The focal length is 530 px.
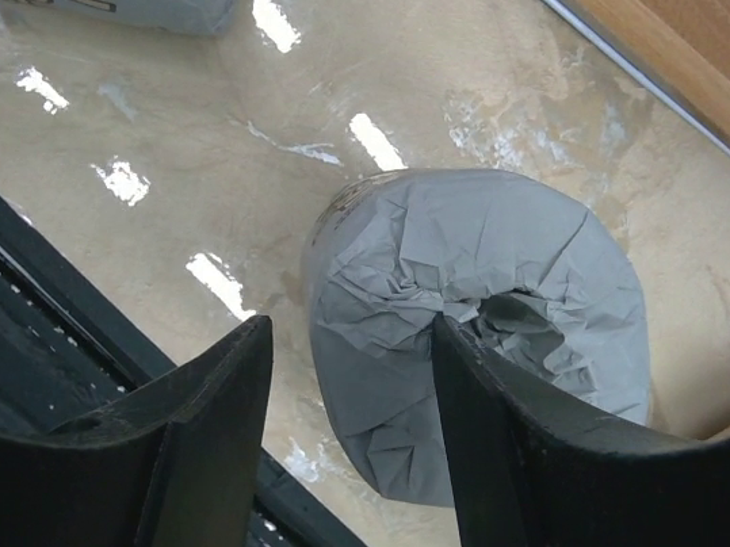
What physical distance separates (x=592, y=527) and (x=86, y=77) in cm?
25.4

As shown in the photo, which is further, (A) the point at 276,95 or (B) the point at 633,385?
(A) the point at 276,95

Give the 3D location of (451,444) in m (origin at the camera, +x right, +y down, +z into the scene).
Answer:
(0.019, 0.038, 0.119)

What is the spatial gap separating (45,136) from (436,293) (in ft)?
0.643

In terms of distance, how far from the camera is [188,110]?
9.37 inches

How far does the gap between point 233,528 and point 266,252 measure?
16.2cm

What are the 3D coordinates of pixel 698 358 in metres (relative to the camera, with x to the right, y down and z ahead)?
(0.183, 0.047, 0.294)

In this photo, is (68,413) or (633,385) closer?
(633,385)

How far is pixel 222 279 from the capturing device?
0.252 m

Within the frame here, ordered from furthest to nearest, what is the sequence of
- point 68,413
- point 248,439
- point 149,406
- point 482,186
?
point 68,413, point 482,186, point 248,439, point 149,406

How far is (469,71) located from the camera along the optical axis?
0.830ft

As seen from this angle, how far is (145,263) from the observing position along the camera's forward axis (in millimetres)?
246

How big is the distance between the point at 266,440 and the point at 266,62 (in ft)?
0.596

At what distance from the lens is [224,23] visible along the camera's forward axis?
0.234 m

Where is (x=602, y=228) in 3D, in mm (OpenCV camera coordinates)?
(66, -13, 148)

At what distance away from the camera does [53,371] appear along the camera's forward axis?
0.800ft

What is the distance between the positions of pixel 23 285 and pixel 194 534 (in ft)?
0.684

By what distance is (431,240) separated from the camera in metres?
0.140

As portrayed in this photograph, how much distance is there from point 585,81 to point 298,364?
0.199 metres

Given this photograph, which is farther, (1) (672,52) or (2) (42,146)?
(1) (672,52)

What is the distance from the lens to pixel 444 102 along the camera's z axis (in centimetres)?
25.4

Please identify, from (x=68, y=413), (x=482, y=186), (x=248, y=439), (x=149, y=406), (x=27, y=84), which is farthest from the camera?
(x=68, y=413)

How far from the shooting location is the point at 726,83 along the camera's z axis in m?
0.259
